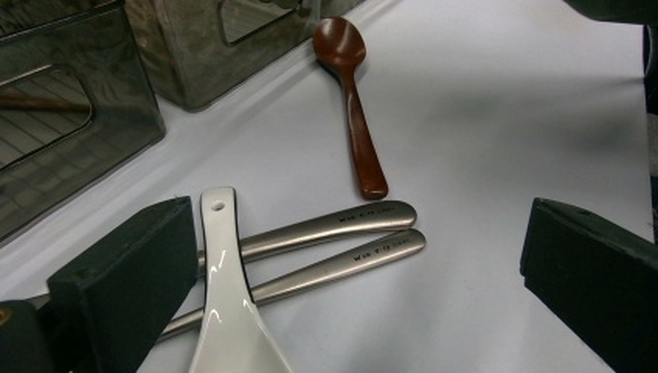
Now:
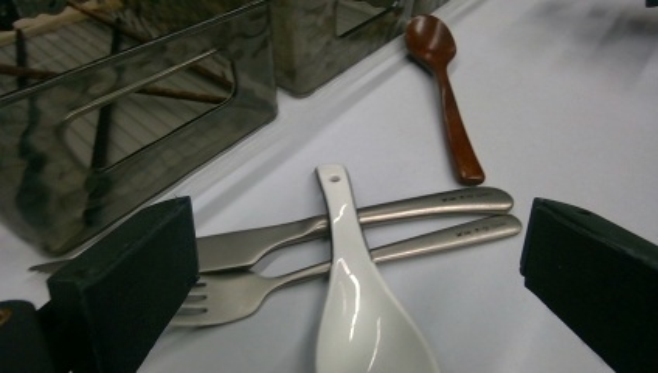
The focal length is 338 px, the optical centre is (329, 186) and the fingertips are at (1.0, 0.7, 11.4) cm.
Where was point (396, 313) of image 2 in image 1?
[274, 366]
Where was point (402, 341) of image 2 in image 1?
out of view
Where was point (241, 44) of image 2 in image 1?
[89, 57]
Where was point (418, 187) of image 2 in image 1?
[317, 206]
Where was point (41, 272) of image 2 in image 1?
out of view
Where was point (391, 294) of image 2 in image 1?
[272, 339]
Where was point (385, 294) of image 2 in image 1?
[265, 340]
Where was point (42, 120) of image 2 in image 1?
out of view
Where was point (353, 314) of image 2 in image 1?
[225, 368]
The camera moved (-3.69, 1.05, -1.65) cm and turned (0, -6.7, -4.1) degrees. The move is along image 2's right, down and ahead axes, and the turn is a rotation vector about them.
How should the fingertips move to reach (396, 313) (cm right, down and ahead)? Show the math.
Same point in image 1: (274, 366)
Lens distortion: small
With the camera's turn undone = (274, 366) rotated by (0, 6.7, 4.1) degrees = (301, 361)
Parallax in x = 301 - 396 = -95 px
Pixels from centre = 301 - 329 = -28 px
Depth = (focal length × move right - pixels from centre × move ahead) / parallax = (338 × (-3.69) - (-28) × (-1.65)) / (-95) = (-1247.22 - 46.2) / (-95) = -1293.42 / (-95) = 13.6 cm
Right of the camera = (x - centre x) × depth / focal length = (396 - 329) × 13.6 / 338 = 2.7 cm
Down from the camera = (y - centre y) × depth / focal length = (313 - 186) × 13.6 / 338 = 5.1 cm
From the fingertips = (right, down, depth) - fingertips = (2.7, 5.1, 13.6) - (1.0, 0.7, 11.4) = (1.7, 4.4, 2.2) cm
Between the fingers? no
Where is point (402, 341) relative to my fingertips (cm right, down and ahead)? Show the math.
Same point in image 1: out of view, so can't triangulate
Depth by eye ≈ 12.9 cm
Right of the camera = (x - centre x) × depth / focal length = (402 - 329) × 12.9 / 338 = 2.8 cm
Down from the camera = (y - centre y) × depth / focal length = (341 - 186) × 12.9 / 338 = 5.9 cm
From the fingertips = (right, down, depth) - fingertips = (2.8, 5.9, 12.9) - (1.0, 0.7, 11.4) = (1.8, 5.2, 1.5) cm
Between the fingers? no
